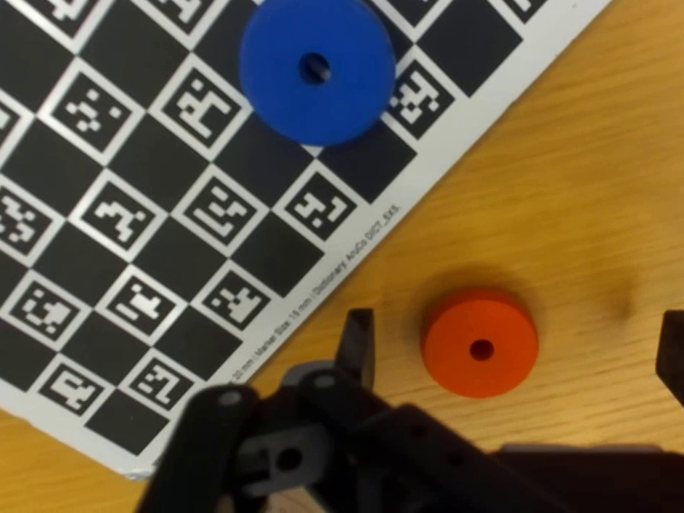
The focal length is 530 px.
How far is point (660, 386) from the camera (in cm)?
18.4
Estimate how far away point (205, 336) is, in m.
0.166
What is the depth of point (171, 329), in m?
0.164
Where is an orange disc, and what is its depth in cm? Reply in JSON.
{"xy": [480, 344], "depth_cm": 17.2}
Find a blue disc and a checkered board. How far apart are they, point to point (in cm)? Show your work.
Blue disc: at (285, 84), depth ≈ 12.9 cm
Checkered board: at (452, 149), depth ≈ 14.8 cm
Difference across the image ≈ 4.3 cm
Depth difference = 14.8 - 12.9 = 1.9 cm
Total distance = sqrt(difference across the image^2 + depth difference^2) = sqrt(4.3^2 + 1.9^2) = 4.7 cm
